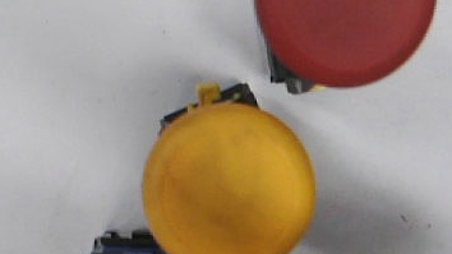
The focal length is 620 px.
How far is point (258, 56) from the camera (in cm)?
20.3
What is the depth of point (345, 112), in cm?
20.9
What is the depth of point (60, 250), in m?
0.211
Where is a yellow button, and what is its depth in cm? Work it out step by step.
Position in the image: (229, 185)
Edge pixels: (143, 189), (314, 189)
Apparent size = 314 − 143 = 171 px
Physical size ≈ 3.8 cm
Depth = focal length × physical size / apparent size = 620 × 3.8 / 171 = 13.8 cm
